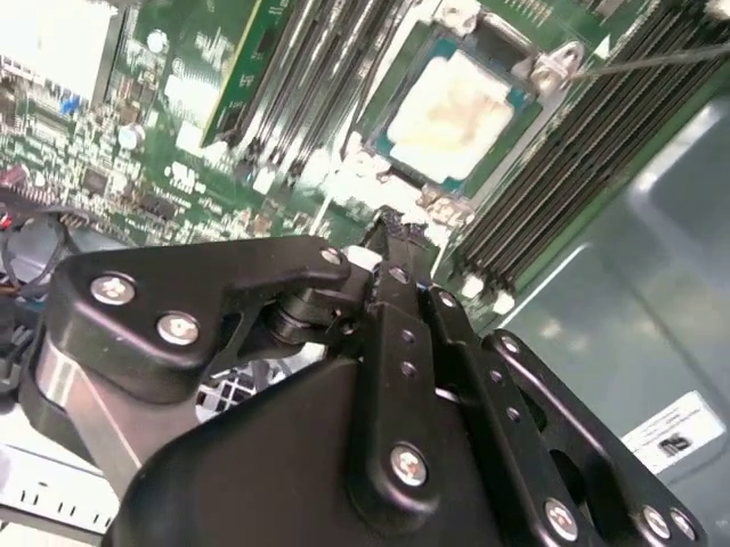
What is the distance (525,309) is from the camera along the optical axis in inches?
9.60

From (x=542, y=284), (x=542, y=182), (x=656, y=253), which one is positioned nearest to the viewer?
(x=656, y=253)

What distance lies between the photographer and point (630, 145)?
20.0cm

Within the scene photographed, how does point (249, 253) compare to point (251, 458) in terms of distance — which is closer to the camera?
point (251, 458)

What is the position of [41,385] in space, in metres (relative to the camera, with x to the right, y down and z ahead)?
(-0.053, 0.019, 0.073)

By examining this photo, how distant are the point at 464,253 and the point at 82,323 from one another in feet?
0.64

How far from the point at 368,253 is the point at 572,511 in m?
0.09

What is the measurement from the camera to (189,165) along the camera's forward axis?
0.22 m

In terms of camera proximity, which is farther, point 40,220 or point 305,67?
point 40,220

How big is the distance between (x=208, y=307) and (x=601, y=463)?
84 millimetres

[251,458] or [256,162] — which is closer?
[251,458]

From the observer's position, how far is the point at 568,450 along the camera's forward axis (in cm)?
9.9

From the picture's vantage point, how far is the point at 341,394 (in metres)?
0.08

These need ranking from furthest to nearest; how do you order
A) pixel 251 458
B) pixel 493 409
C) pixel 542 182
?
pixel 542 182, pixel 493 409, pixel 251 458

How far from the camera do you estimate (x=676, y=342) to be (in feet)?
0.52

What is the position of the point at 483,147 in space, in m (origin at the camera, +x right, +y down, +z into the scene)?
(0.053, -0.054, 0.198)

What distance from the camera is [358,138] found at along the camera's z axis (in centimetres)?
20.2

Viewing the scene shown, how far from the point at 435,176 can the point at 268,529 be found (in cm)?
17.8

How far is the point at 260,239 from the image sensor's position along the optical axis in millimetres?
104

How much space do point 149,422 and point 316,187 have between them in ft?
0.55

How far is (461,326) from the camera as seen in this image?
4.66 inches

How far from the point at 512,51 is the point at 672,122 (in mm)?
80

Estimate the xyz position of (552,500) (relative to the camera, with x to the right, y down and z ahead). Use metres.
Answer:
(0.029, 0.035, 0.068)
